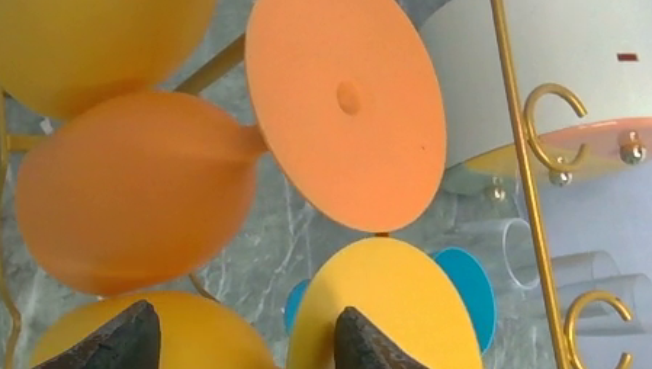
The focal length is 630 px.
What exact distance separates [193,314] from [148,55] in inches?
3.97

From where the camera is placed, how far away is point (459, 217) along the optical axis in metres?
0.765

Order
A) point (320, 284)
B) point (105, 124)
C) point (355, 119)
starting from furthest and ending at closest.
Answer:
point (105, 124) > point (355, 119) > point (320, 284)

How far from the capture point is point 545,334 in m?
0.834

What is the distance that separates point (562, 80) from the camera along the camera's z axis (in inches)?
22.47

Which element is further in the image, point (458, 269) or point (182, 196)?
point (458, 269)

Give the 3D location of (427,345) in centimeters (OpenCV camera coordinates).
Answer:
(2.7, 4.3, 16.8)

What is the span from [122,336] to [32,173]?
16.2cm

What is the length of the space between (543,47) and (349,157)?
472 millimetres

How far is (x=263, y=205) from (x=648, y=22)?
0.384 m

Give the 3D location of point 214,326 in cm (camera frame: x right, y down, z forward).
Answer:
(-3.8, 4.8, 20.9)

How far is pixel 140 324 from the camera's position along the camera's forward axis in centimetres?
12.0

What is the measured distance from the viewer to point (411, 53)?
0.632 feet

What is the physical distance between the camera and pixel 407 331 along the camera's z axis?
16.4cm

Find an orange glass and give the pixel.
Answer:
(138, 189)

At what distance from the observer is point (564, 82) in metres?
0.570

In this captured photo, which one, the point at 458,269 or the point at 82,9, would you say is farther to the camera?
the point at 458,269

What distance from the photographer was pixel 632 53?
1.895ft
